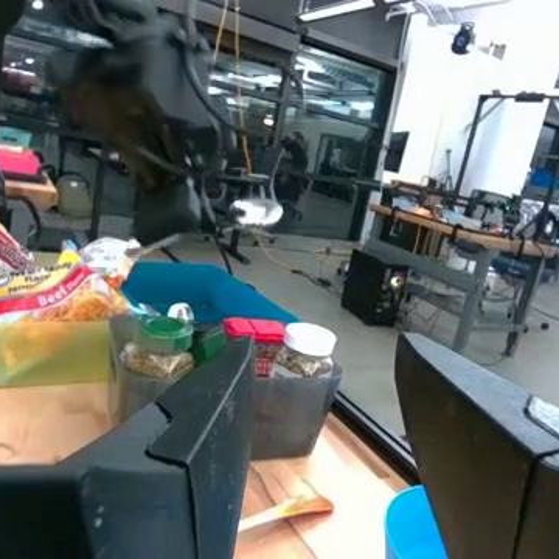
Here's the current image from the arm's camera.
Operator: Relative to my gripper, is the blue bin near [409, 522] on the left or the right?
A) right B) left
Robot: A)
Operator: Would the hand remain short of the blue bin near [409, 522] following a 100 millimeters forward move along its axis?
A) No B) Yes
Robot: B)
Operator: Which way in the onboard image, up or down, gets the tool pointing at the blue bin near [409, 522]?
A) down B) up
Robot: A)
